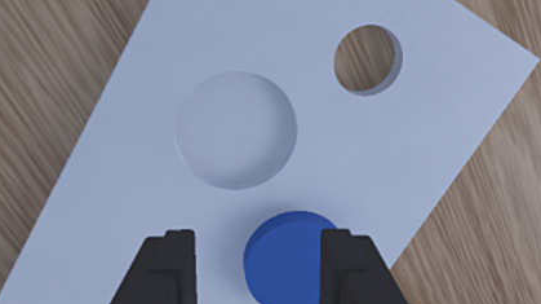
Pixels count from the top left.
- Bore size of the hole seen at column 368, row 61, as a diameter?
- 1 inch
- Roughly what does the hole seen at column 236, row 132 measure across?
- 2 inches
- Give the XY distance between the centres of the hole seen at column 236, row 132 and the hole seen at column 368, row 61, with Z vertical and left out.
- 2 inches
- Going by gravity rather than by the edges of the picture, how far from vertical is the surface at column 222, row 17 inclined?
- 90°
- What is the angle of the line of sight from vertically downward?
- 21°
